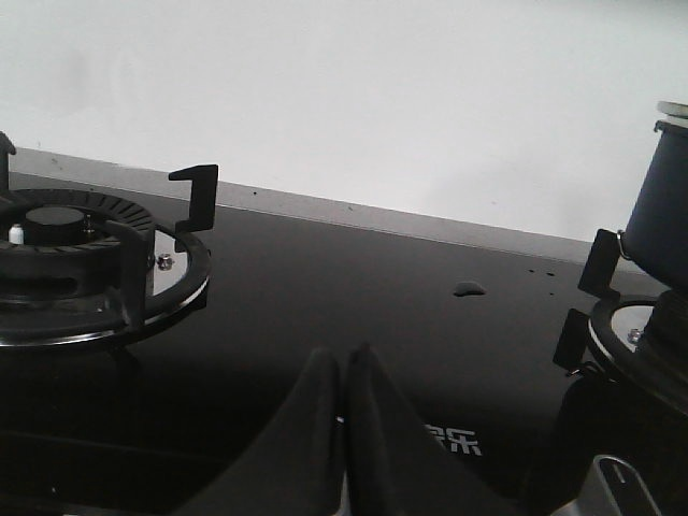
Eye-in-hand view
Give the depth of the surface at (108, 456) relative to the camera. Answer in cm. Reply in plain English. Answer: The surface at (108, 456) has a depth from the camera of 19.9 centimeters.
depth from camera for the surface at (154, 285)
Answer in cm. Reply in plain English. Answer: The range from the camera to the surface at (154, 285) is 30.9 centimeters.
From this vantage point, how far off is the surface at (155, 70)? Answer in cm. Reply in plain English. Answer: The z-distance from the camera to the surface at (155, 70) is 52.3 centimeters.
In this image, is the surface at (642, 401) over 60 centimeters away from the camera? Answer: nope
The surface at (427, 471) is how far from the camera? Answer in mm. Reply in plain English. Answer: The range from the camera to the surface at (427, 471) is 70 millimeters.
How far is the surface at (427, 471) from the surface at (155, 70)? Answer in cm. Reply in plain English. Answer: Measured point to point, the surface at (427, 471) and the surface at (155, 70) are 53.0 centimeters apart.
